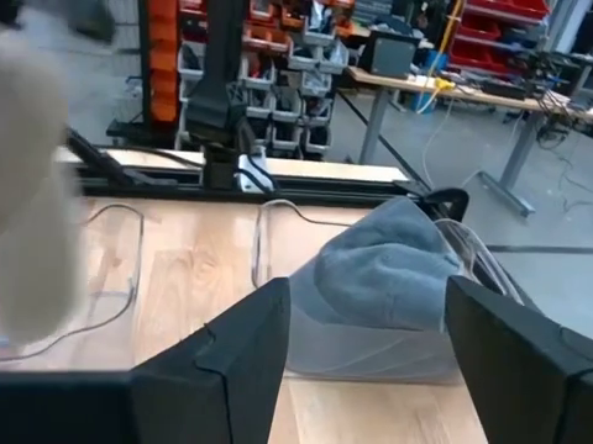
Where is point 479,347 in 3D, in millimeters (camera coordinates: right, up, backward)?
(39, -27, -82)

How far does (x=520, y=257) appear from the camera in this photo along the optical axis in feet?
7.331

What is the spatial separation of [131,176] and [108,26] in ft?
1.198

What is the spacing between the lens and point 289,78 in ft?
7.187

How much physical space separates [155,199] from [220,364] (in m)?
0.598

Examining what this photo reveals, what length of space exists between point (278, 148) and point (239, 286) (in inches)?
73.99

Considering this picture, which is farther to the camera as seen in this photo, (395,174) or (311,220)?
(395,174)

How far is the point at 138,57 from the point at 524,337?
2716 mm

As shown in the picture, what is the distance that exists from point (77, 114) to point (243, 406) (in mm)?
3208

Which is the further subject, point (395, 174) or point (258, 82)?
point (258, 82)

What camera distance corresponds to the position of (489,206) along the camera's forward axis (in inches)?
108.06

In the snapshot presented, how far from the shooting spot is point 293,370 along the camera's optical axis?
1.280 feet

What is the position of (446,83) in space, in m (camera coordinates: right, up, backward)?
(0.864, 0.798, -2.219)

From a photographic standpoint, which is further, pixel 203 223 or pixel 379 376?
pixel 203 223

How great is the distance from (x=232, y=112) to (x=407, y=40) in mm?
1882

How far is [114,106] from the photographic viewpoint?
9.846 feet

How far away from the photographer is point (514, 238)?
2.406 meters

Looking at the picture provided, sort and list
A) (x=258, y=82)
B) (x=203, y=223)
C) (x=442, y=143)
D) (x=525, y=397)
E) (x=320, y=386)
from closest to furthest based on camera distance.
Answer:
(x=525, y=397), (x=320, y=386), (x=203, y=223), (x=258, y=82), (x=442, y=143)

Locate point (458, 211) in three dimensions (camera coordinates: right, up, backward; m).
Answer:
(0.307, 0.020, -0.728)

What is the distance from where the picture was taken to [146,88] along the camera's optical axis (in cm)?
249.1

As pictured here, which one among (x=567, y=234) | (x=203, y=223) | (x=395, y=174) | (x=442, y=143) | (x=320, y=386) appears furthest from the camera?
(x=442, y=143)

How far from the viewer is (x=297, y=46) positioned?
6.781 feet

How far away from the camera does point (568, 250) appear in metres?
2.366
